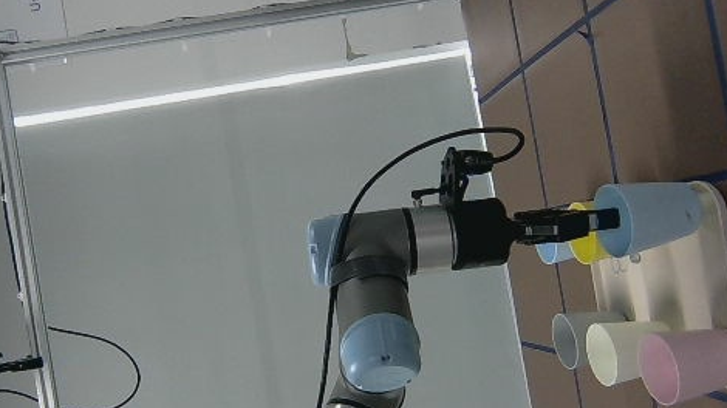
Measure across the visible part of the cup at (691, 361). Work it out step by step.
True size ≈ 6.7 cm
Edges: (685, 330), (698, 395)
Apparent size = sqrt((698 - 685)^2 + (395 - 330)^2) = 66 px
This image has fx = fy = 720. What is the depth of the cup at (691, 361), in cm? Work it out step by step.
Depth = focal length * true size / apparent size = 720 * 6.7 / 66 = 73.1 cm
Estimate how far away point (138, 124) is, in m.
2.421
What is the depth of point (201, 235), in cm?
241.4
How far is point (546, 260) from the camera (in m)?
1.027
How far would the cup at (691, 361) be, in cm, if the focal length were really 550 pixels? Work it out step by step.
Depth = focal length * true size / apparent size = 550 * 6.7 / 66 = 55.8 cm
